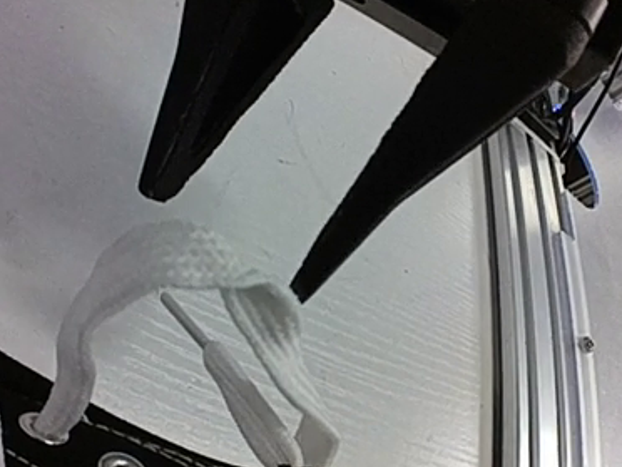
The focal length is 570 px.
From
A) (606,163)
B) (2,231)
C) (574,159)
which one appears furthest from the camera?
(606,163)

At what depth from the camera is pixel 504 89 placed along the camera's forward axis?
9.8 cm

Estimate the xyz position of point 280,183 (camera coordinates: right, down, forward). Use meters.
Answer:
(-0.013, -0.021, 0.242)

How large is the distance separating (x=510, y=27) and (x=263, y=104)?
172 mm

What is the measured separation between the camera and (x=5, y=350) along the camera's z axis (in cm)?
14.5

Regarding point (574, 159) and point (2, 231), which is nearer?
point (2, 231)

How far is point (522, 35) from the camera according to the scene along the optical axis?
0.311 feet

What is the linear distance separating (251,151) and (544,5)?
6.37 inches

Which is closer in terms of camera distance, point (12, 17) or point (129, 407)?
point (129, 407)

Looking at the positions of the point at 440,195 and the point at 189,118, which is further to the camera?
the point at 440,195

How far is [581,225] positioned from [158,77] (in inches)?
13.47

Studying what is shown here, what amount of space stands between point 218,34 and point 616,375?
14.31 inches

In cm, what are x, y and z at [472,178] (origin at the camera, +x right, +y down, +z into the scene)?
(10.3, -3.4, 35.2)

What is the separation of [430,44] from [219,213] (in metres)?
0.11

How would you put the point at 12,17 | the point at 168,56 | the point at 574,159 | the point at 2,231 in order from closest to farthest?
the point at 2,231 → the point at 12,17 → the point at 168,56 → the point at 574,159

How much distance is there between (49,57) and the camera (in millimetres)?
191

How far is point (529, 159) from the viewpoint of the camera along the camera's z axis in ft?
1.30

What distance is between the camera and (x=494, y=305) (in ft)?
1.01

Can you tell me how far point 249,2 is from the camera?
11.2cm

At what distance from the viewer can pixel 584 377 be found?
31.9 cm

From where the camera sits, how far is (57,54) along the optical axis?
195mm

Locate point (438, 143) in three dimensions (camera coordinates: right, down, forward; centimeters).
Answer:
(2.4, -1.7, 10.5)

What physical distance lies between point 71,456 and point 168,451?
0.080ft
